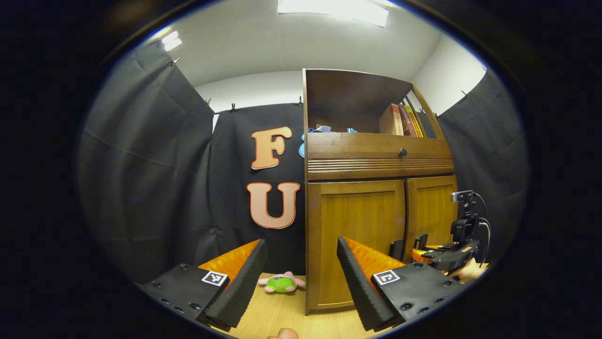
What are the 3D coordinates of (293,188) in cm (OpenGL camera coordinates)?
(-4.2, -11.1, -89.0)

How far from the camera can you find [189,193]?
0.70 meters

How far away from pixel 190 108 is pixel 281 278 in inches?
49.72

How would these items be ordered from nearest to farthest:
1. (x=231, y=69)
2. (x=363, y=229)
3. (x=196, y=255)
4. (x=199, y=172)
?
1. (x=363, y=229)
2. (x=196, y=255)
3. (x=199, y=172)
4. (x=231, y=69)

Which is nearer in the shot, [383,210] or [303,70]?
[383,210]

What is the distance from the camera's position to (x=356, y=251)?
11.0 cm

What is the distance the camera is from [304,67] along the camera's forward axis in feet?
5.84

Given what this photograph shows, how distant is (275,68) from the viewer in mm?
1782

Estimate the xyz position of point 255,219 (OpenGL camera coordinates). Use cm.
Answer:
(-28.1, -34.1, -87.3)

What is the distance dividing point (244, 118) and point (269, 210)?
2.750 ft

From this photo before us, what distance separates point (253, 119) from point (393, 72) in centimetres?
240.7

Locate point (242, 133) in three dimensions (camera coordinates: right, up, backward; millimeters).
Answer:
(-434, 329, -1035)

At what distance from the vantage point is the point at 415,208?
34.4cm

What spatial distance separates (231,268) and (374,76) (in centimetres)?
91.5

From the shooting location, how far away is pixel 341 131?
0.83 m

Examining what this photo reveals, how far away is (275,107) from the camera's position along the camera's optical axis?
114.5 centimetres

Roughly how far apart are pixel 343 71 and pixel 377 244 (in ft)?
2.73

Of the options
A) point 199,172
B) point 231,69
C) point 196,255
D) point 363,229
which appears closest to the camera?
point 363,229

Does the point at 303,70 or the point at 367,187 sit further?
the point at 303,70

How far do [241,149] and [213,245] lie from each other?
0.76 m

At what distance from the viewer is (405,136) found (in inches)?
15.60

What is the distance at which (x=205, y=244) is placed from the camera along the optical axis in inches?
26.36

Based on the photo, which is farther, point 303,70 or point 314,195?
point 303,70
